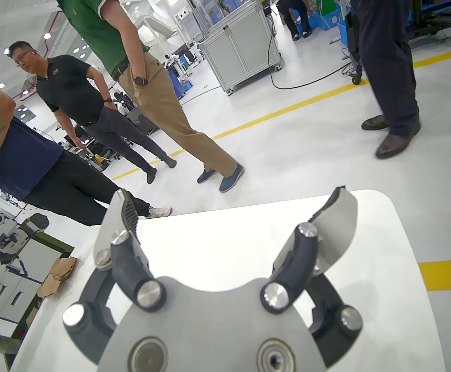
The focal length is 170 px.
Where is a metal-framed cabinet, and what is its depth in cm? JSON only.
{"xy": [239, 45], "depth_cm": 215.0}
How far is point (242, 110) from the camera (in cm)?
210.7
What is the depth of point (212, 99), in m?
2.955
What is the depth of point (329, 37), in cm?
225.6
